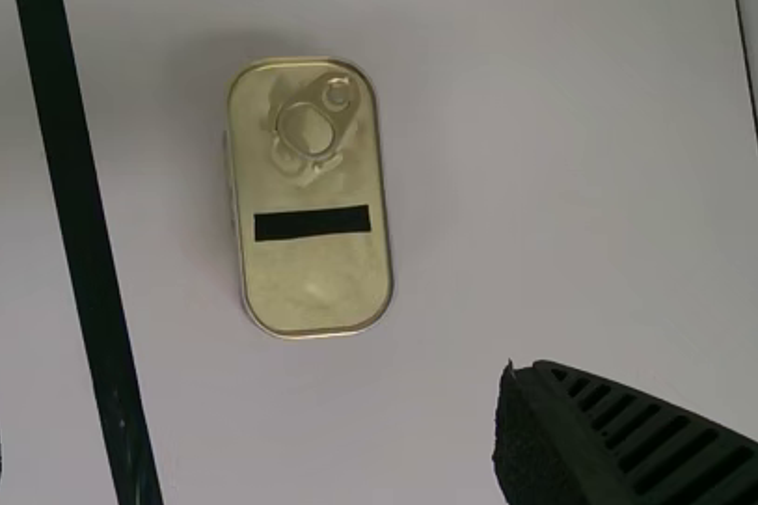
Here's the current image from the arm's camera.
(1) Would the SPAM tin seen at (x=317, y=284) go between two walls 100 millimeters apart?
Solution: Yes.
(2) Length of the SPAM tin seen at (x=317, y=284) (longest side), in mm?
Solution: Approx. 101 millimeters.
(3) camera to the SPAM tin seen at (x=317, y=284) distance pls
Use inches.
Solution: Approx. 10.5 inches.
